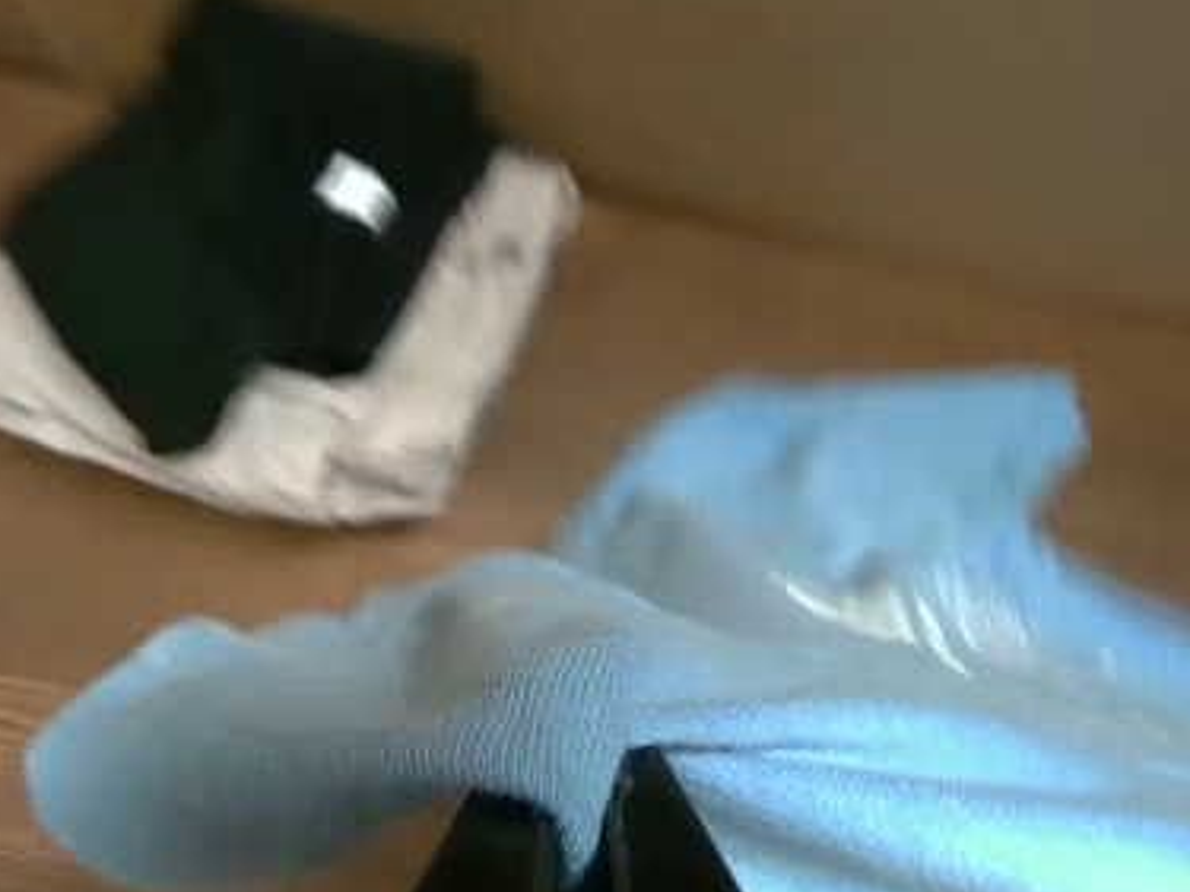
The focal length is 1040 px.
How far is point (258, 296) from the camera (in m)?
0.491
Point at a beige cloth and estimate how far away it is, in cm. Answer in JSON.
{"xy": [334, 452], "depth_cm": 49.2}
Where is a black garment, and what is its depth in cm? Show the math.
Pixel: (198, 274)
Edge pixels: (128, 108), (391, 322)
Span in pixels = √((391 - 128)² + (322 - 108)²) = 339 px
Physical span ≈ 17.0 cm
Distance = focal length × physical span / span in pixels = 1040 × 17.0 / 339 = 52.2 cm
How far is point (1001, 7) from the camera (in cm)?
46.9
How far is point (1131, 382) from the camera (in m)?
0.671
